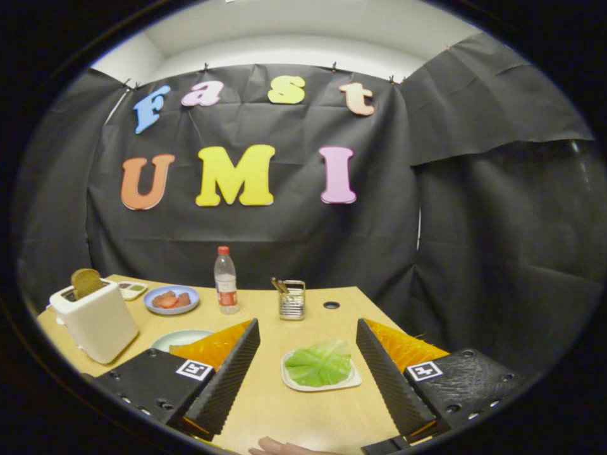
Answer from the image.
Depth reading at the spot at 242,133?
848 millimeters

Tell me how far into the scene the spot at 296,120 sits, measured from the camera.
890 millimeters

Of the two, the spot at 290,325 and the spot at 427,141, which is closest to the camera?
The spot at 290,325

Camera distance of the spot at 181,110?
767 millimeters

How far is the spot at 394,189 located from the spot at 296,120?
629 millimeters

